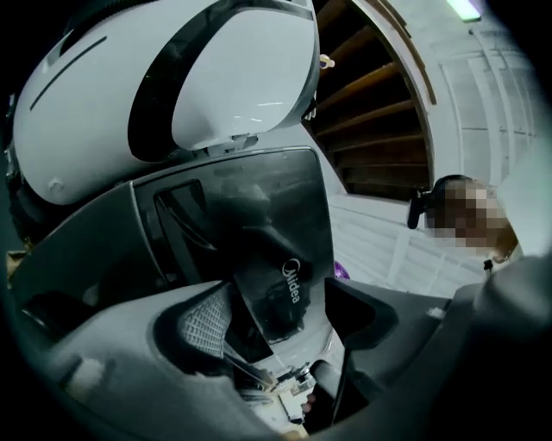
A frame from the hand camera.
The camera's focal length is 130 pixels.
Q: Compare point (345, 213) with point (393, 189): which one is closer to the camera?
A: point (393, 189)
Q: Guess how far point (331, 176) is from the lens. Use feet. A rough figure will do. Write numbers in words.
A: six feet
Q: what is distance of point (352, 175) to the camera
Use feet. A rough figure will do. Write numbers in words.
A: six feet
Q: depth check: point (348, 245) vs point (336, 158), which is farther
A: point (348, 245)
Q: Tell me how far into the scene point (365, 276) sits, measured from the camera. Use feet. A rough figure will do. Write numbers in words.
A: seven feet
